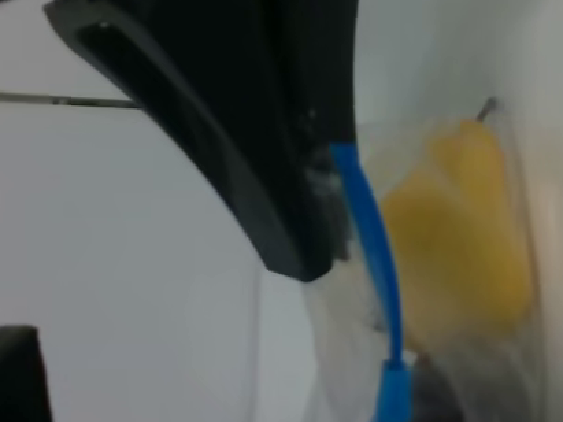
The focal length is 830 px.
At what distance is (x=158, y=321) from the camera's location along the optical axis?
549 millimetres

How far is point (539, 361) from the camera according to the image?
27.2cm

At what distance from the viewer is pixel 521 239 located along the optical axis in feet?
0.90

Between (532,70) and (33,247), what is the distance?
356 mm

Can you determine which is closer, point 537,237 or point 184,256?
point 537,237

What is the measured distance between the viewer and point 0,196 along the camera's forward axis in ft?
1.72

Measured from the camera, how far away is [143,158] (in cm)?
53.5

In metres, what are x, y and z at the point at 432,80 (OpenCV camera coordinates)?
(0.058, -0.051, 0.317)

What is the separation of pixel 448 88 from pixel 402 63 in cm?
3.1

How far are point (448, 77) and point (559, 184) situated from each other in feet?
0.22

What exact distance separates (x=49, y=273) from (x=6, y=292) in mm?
28

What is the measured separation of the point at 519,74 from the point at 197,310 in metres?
0.33

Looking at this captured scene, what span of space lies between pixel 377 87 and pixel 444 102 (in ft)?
0.15

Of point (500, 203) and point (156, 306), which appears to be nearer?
point (500, 203)

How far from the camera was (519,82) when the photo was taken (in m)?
0.28

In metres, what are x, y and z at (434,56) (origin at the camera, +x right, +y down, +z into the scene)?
(0.059, -0.060, 0.316)

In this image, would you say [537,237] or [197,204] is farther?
[197,204]

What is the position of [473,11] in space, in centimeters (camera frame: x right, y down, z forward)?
(7.0, -7.2, 29.6)

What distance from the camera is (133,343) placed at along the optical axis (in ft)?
1.79

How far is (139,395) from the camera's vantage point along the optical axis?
54.7 centimetres

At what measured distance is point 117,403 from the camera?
543 millimetres
